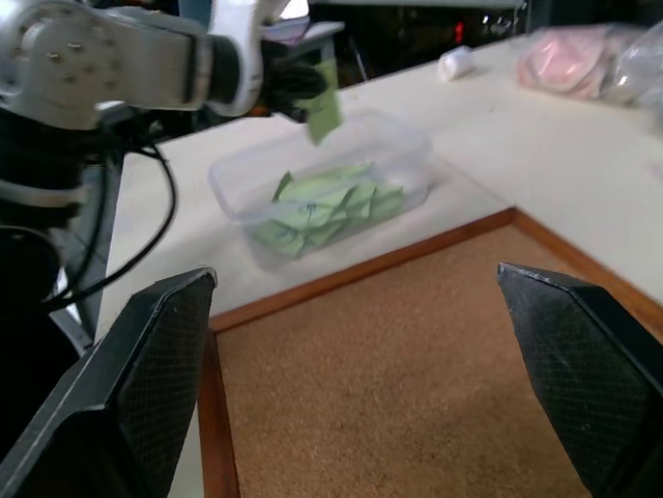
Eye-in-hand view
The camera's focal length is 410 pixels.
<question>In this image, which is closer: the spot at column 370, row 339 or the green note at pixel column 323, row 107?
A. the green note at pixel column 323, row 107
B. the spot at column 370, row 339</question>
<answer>B.</answer>
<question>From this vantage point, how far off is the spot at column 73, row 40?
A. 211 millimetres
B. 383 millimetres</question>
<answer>A.</answer>
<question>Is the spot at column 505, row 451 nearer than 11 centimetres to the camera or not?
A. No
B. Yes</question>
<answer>A.</answer>
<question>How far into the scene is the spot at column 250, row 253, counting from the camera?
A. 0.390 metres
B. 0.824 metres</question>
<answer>A.</answer>
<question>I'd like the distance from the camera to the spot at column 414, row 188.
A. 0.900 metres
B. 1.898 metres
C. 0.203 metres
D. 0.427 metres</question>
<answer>D.</answer>
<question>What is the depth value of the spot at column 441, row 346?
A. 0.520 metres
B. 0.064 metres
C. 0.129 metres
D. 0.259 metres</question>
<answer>D.</answer>
